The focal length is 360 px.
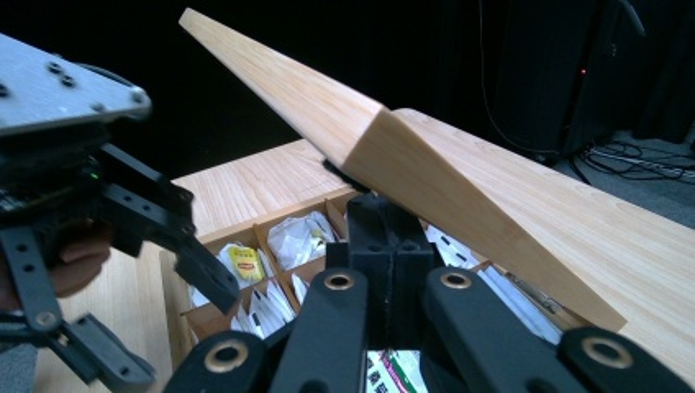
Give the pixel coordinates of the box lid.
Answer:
[426, 172]

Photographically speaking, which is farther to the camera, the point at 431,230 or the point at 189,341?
the point at 431,230

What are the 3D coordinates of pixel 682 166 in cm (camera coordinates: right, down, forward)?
(154.7, -13.8, 163.2)

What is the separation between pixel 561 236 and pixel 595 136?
173.7cm

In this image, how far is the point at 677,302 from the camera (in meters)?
0.30

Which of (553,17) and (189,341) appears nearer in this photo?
(189,341)

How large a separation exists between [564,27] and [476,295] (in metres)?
1.66

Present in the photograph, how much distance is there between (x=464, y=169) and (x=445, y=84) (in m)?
1.12

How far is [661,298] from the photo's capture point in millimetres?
304

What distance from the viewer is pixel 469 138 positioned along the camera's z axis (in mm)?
579

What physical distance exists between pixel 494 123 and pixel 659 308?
1.52 metres

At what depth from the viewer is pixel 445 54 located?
1433 millimetres

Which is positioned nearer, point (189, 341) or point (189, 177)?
point (189, 341)

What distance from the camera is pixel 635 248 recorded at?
1.162ft

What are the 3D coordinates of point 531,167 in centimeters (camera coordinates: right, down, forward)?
(25.6, -3.9, 49.2)

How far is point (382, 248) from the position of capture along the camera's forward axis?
0.08 m

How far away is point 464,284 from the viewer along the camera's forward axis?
72 millimetres

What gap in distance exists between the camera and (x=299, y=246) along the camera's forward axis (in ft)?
0.95
